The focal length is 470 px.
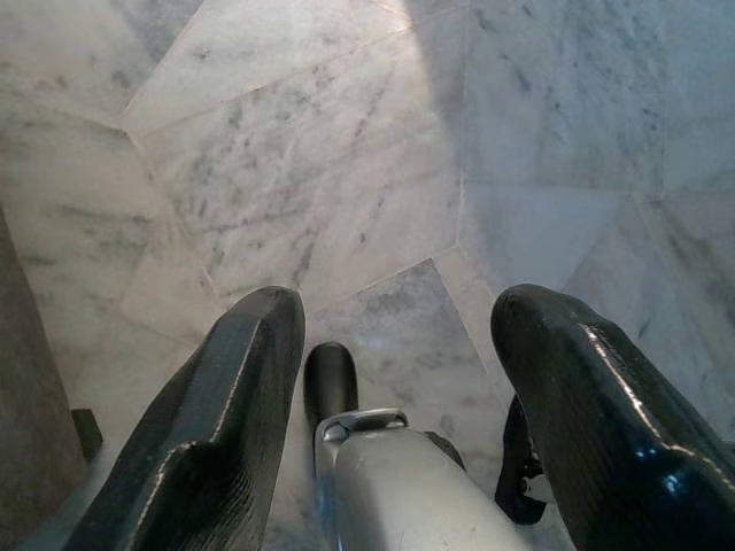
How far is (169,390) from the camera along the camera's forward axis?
68 millimetres

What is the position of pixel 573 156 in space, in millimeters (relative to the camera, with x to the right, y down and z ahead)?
(304, -177, 700)

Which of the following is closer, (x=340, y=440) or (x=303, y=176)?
(x=340, y=440)

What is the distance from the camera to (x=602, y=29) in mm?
721

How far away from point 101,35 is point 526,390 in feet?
2.504

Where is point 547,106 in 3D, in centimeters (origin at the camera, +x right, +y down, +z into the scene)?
(26.5, -25.2, 70.0)

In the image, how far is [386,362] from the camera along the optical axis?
65.4cm

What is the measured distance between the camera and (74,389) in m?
0.613

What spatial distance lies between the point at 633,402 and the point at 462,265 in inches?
24.36

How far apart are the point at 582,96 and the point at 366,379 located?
0.531 metres

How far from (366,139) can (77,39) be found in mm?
414

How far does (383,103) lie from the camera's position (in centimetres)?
67.3

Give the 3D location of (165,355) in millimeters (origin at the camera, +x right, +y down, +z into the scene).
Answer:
(-274, 108, 628)

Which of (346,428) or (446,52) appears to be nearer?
(346,428)

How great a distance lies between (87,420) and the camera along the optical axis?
2.001 ft

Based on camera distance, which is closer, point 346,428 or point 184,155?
point 346,428

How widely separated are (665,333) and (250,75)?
0.718 metres

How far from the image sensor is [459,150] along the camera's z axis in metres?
0.681

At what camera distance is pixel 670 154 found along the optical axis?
2.356ft

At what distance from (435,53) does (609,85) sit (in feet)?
0.896

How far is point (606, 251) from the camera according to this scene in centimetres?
69.9
